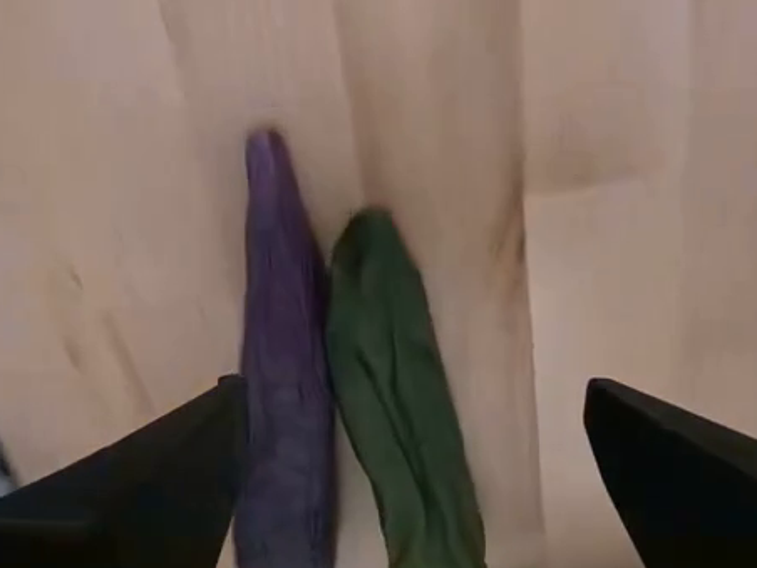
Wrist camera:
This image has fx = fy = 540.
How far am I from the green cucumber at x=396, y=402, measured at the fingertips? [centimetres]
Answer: 5.8 centimetres.
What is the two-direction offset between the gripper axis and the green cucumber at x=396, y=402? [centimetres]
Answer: Left 0.4 centimetres; down 3.0 centimetres.
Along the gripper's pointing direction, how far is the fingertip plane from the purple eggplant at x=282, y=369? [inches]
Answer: 1.8 inches.
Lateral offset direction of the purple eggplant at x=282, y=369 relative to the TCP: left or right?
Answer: Left.
